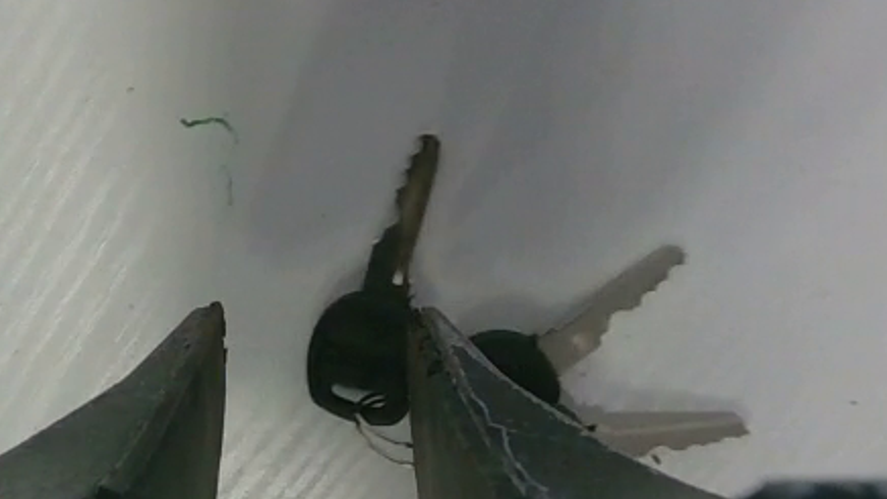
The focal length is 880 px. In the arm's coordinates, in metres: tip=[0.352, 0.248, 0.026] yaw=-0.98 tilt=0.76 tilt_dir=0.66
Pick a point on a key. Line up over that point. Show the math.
Key: at (357, 353)
Going straight down, the gripper lands at: (322, 302)
Gap right in the picture ~ 0.007 m
Gap up in the picture ~ -0.009 m
Picture right, in the arm's axes = (cos(yaw), sin(yaw)) = (cos(-0.98), sin(-0.98)) = (0.557, -0.830)
Picture up, in the arm's axes = (-sin(yaw), cos(yaw)) = (0.830, 0.557)
Move = gap right * picture right + gap up * picture up = 0.007 * (0.557, -0.830) + (-0.009) * (0.830, 0.557) = (-0.004, -0.011) m
Target = tip + move = (0.352, 0.248) + (-0.004, -0.011) = (0.348, 0.237) m
Length of the move = sqrt((-0.004)**2 + (-0.011)**2) = 0.012 m
Lined up before moving (within 0.02 m)? 0.012 < 0.02, so yes
